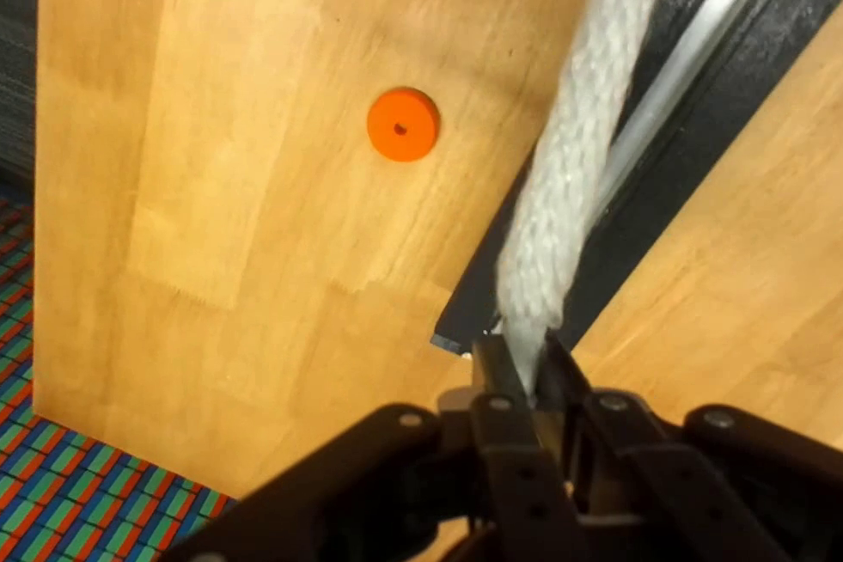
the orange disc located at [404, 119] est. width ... 3.7cm
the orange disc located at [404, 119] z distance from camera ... 32.0cm
